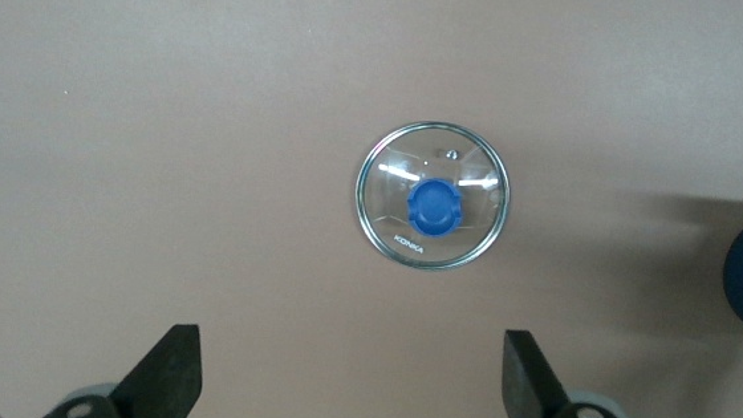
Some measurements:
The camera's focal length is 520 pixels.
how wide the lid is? about 0.172 m
